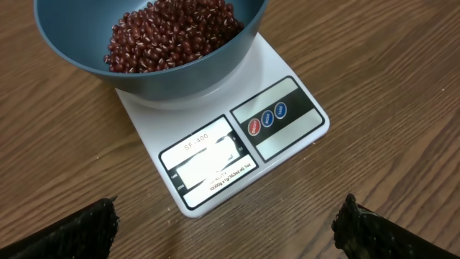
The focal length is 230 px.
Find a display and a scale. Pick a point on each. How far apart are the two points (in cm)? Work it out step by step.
Display: at (208, 160), depth ≈ 19.8 cm
Scale: at (219, 135), depth ≈ 20.4 cm
Difference in the image plane ≈ 2.3 cm
Depth difference = 20.4 - 19.8 = 0.6 cm
Total distance = √(difference in the image plane² + depth difference²) = √(2.3² + 0.6²) = 2.4 cm
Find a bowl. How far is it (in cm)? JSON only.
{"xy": [75, 21], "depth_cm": 18.7}
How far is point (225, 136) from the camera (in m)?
0.204
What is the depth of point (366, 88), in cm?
23.6
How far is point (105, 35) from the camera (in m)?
0.213
